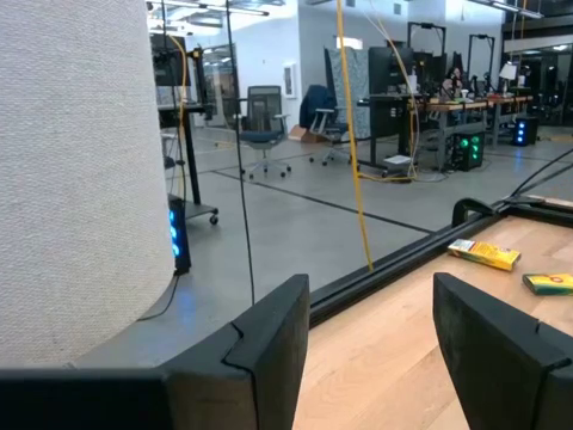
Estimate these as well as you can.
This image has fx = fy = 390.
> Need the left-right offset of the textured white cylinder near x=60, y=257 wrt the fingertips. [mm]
left: 104
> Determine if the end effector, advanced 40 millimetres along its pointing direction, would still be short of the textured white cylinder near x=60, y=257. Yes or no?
No.
